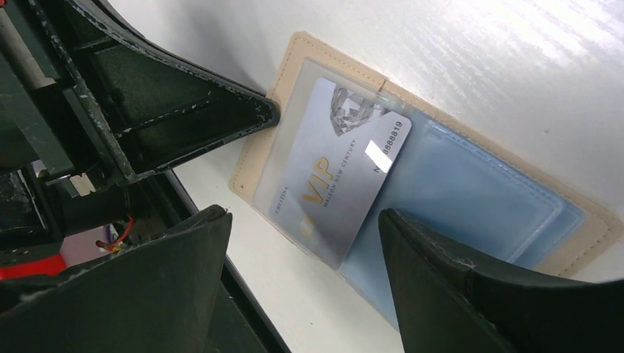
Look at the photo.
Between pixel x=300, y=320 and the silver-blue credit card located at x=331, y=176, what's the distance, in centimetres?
approximately 10.9 cm
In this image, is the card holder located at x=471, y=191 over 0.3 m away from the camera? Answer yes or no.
no
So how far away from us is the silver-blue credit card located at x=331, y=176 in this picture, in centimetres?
approximately 16.7 cm
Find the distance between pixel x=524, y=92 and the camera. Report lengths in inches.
approximately 4.6 in
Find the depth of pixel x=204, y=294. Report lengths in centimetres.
approximately 11.3 cm
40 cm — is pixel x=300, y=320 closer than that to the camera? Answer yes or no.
yes
